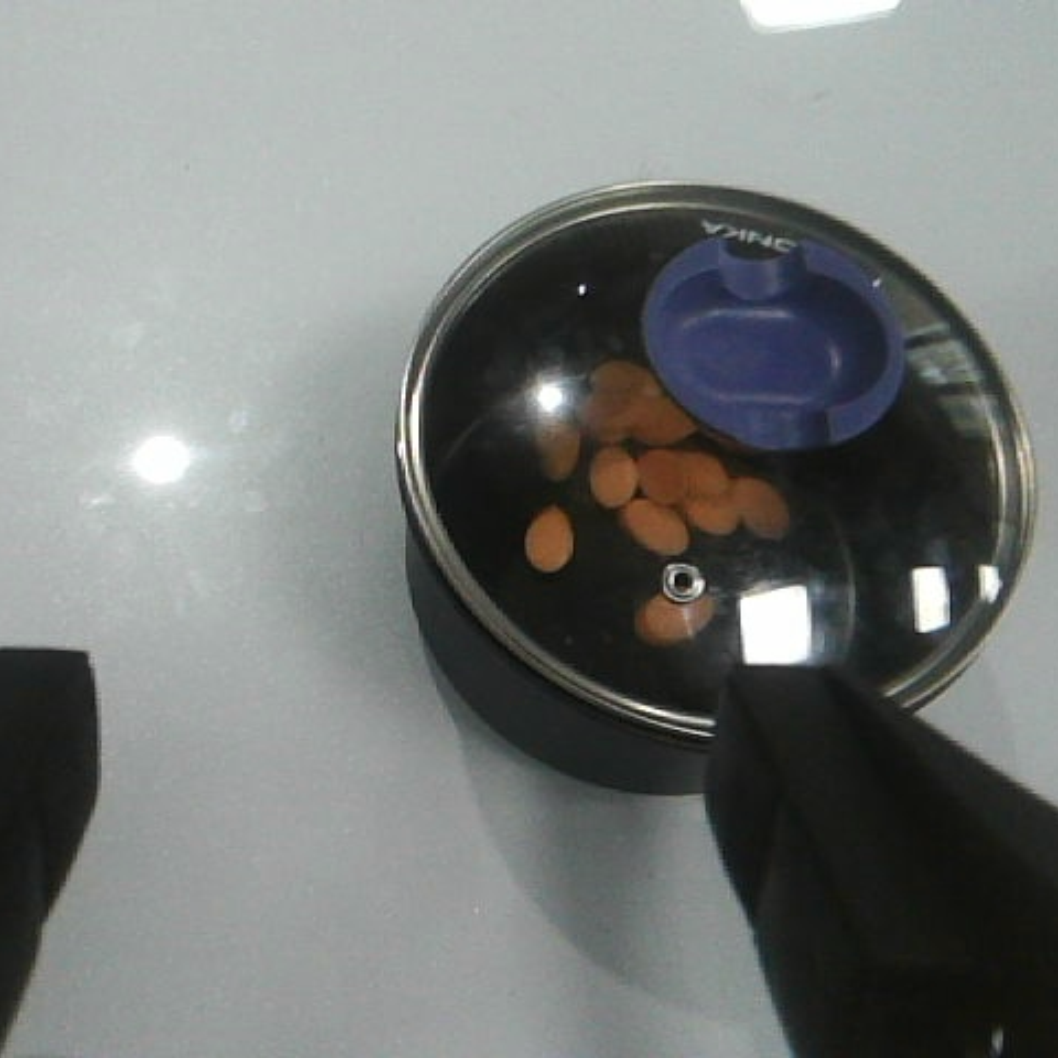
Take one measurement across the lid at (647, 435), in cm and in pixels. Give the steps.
Real span ≈ 17.1 cm
Opposite edges: (416, 345), (1014, 579)
Span in the image = sqrt((1014 - 416)^2 + (579 - 345)^2) = 642 px
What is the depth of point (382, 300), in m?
0.427
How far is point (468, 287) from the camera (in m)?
0.320
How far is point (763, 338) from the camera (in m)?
0.262
